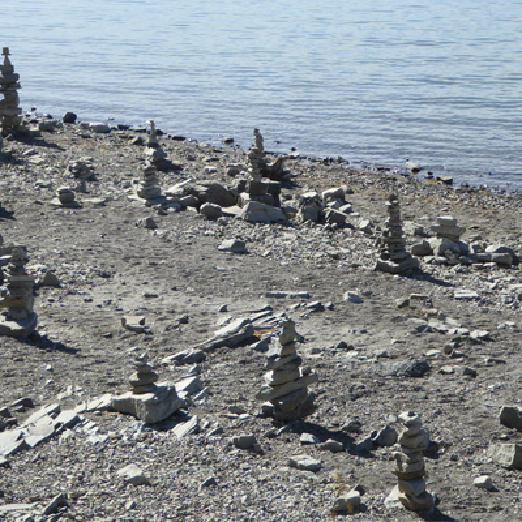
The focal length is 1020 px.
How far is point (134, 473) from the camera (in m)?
9.27
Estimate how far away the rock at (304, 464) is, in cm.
964.8
